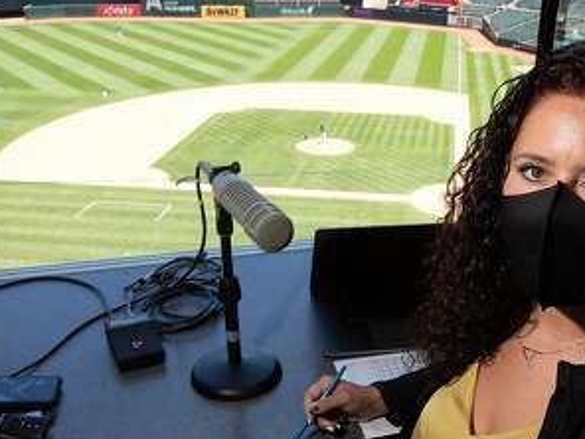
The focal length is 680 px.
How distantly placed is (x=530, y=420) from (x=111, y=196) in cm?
837

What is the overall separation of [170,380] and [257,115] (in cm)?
1131

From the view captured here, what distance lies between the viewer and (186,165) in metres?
10.4

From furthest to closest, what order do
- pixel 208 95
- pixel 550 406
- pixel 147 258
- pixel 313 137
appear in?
pixel 208 95
pixel 313 137
pixel 147 258
pixel 550 406

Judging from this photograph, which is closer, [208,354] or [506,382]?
[506,382]

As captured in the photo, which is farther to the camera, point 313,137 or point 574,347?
point 313,137

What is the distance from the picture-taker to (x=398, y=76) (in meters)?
15.5

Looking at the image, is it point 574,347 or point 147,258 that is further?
point 147,258

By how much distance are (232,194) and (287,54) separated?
55.3ft

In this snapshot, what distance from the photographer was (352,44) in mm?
19006

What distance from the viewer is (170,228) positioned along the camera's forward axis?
26.0ft

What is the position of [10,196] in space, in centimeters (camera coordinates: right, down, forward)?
(-334, -23, 890)

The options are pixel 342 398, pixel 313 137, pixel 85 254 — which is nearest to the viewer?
pixel 342 398

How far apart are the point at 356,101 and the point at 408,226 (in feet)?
39.1

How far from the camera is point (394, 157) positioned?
10449 mm

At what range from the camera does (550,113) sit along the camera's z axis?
1.01 m

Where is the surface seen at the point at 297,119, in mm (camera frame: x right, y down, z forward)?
(144, -1753, 12492)

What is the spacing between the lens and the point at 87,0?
65.4 feet

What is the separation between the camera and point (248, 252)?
7.78 feet

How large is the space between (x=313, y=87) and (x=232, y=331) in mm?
13201

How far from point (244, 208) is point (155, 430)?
50 centimetres

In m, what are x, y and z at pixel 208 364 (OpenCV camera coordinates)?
(-0.19, 0.34, 1.62)

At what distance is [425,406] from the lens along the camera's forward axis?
114 cm
